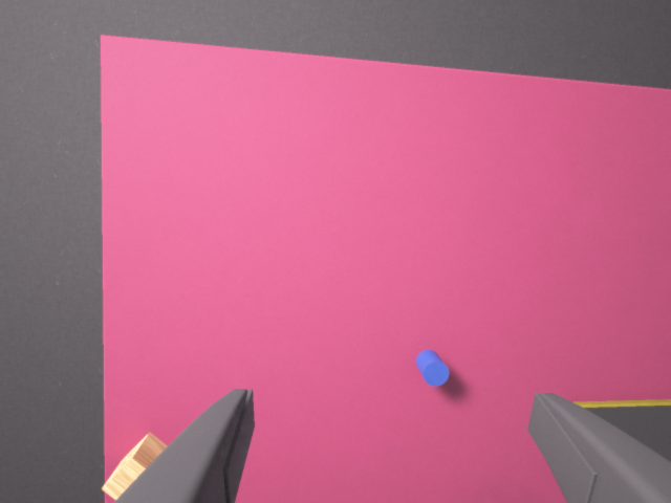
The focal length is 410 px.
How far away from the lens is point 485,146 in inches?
12.93

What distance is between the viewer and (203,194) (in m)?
0.323

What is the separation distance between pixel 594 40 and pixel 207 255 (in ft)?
3.867

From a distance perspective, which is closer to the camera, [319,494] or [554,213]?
[554,213]

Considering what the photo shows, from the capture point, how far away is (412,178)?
32.9 centimetres

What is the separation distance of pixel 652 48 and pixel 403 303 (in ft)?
3.887

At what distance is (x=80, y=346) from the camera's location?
43.28 inches

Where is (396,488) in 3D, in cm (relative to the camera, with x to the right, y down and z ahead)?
(5.5, 21.4, 37.1)

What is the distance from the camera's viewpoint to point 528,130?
0.328 m

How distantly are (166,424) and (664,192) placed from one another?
1.512 feet

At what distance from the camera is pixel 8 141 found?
1012 millimetres

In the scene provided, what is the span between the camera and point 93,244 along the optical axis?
1.061 m

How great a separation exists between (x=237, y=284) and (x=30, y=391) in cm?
113.0

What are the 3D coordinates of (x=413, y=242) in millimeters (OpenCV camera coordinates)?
(64, -7, 337)

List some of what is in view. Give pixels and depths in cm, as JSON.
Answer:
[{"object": "cap", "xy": [432, 368], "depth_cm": 32.8}]

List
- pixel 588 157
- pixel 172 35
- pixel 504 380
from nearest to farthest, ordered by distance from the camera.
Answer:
pixel 588 157
pixel 504 380
pixel 172 35

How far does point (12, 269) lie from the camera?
1.060 m

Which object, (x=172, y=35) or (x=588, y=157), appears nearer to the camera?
(x=588, y=157)
